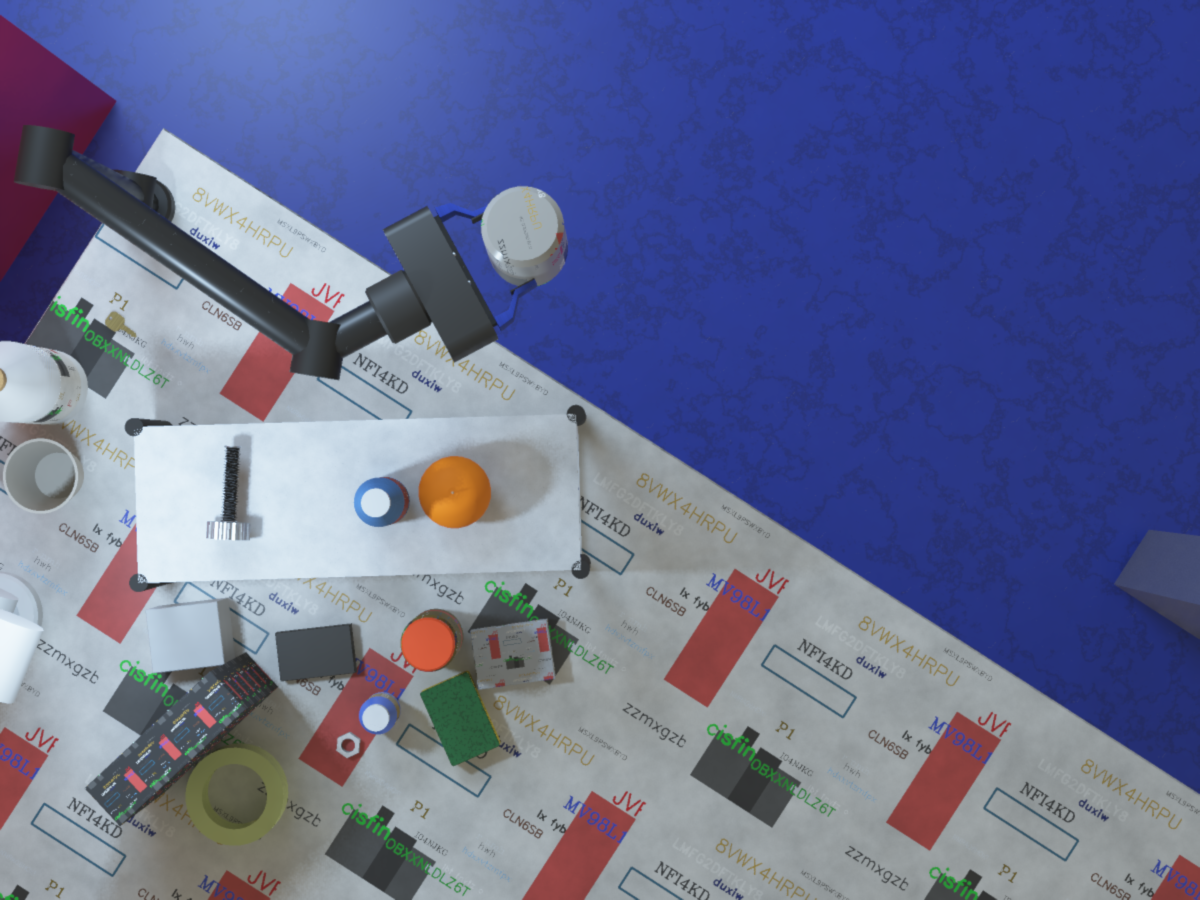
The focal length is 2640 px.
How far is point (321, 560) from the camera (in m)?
2.910
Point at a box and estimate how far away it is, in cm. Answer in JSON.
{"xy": [190, 635], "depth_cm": 302.5}
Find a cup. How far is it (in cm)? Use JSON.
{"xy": [42, 476], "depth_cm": 311.5}
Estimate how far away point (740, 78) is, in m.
3.978
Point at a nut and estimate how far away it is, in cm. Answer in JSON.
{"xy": [341, 748], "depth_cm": 310.3}
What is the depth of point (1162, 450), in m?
3.975
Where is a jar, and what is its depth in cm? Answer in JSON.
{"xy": [525, 235], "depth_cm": 268.8}
